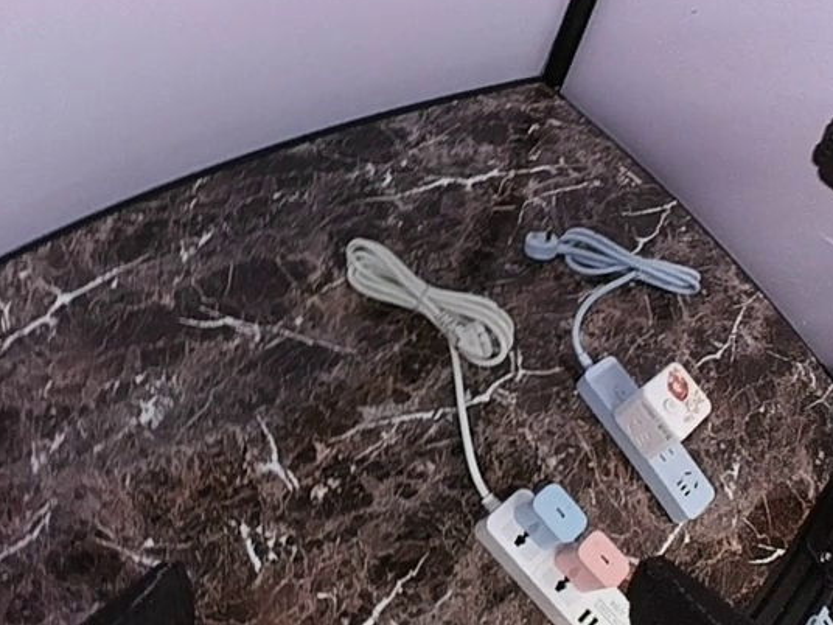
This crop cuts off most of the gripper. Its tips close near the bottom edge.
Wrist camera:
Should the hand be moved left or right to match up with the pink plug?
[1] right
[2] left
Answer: 1
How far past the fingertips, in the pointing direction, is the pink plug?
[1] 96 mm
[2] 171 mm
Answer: 2
